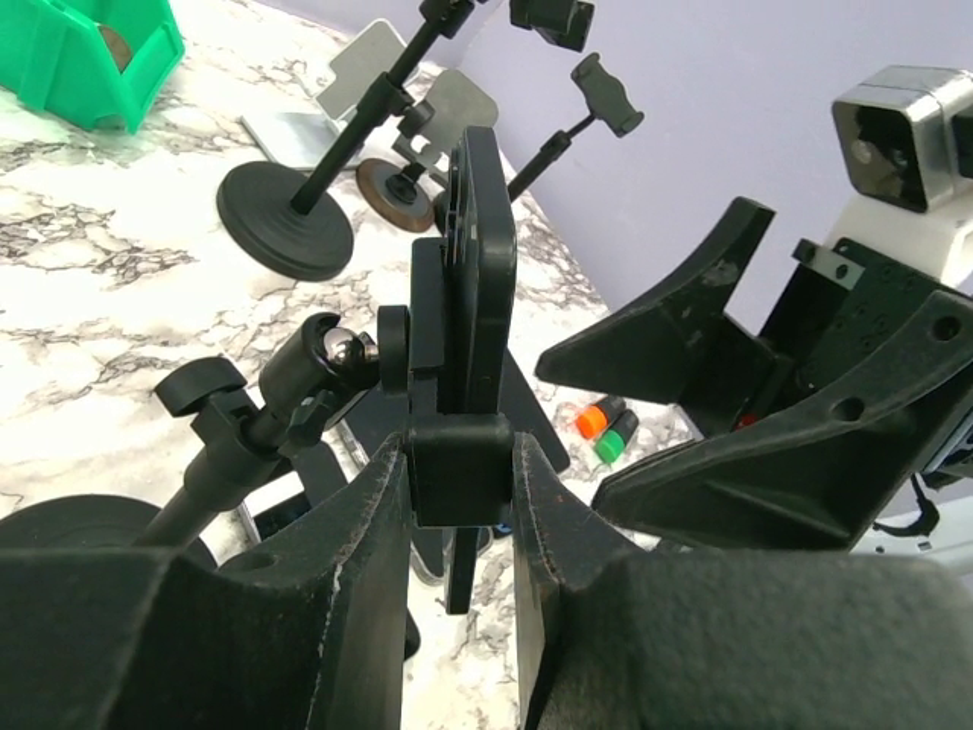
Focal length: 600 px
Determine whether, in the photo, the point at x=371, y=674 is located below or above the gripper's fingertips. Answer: Below
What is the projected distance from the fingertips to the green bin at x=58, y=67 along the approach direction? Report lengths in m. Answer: ~0.294 m
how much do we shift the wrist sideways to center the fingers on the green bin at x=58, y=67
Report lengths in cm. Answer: Left by 25.8 cm
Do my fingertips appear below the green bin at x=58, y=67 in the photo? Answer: Yes
